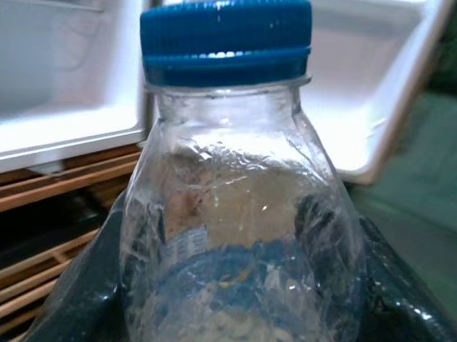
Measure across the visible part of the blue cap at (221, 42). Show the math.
Real size ~ 3.3 cm
Endpoints: (141, 48), (311, 37)
Size in the image = sqrt((311 - 141)**2 + (48 - 37)**2) = 170 px
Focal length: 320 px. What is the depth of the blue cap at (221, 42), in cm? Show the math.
Depth = focal length * real size / size in the image = 320 * 3.3 / 170 = 6.2 cm
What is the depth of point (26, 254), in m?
0.54
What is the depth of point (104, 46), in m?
0.60
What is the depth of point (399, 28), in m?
0.42
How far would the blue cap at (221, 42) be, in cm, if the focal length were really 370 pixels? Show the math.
Depth = focal length * real size / size in the image = 370 * 3.3 / 170 = 7.2 cm
